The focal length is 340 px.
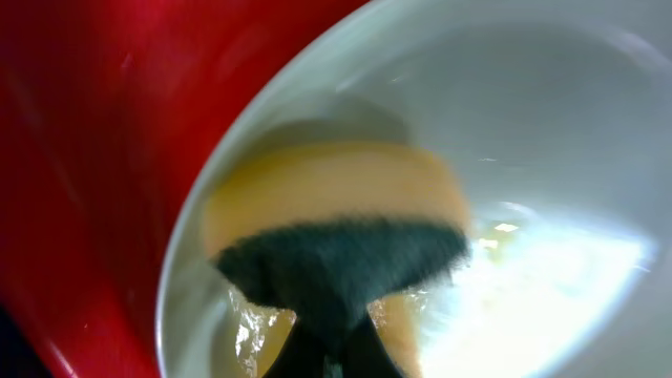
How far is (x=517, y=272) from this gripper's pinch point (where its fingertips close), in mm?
65

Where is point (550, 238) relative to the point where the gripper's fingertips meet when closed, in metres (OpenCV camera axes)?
(0.071, -0.017, 0.017)

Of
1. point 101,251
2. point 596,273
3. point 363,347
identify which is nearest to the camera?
point 363,347

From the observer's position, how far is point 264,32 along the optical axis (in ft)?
0.246

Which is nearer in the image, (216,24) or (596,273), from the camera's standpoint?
(216,24)

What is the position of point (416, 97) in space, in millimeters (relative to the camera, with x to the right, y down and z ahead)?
(20, -24, 86)

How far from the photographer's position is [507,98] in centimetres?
9.0

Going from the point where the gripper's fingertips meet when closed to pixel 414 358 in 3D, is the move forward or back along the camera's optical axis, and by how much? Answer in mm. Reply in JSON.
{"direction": "forward", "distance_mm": 25}

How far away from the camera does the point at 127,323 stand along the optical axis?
0.091 meters

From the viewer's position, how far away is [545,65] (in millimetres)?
89

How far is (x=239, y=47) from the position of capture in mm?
75

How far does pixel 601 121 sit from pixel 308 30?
87 mm

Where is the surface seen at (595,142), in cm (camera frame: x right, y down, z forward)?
(7.7, -1.4, 10.0)

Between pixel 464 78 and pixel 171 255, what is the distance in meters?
0.087

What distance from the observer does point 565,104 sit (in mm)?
94

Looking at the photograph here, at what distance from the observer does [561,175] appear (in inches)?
4.05

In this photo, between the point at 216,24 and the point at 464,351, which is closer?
the point at 216,24

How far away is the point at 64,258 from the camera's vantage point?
0.273 ft

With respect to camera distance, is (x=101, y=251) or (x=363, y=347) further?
(x=101, y=251)

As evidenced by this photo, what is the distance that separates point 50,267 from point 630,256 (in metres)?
0.183

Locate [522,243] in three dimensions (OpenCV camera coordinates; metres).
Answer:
(0.060, 0.017, 0.110)

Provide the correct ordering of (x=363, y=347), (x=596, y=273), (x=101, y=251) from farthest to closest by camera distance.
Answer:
(x=596, y=273)
(x=101, y=251)
(x=363, y=347)

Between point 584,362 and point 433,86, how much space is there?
0.446 ft

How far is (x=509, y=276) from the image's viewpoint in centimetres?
11.5

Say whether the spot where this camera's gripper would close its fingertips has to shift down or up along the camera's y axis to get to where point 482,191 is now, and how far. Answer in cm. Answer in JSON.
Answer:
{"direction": "up", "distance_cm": 3.3}

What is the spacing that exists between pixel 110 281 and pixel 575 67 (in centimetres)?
13.5

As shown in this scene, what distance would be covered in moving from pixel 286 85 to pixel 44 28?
0.048 m
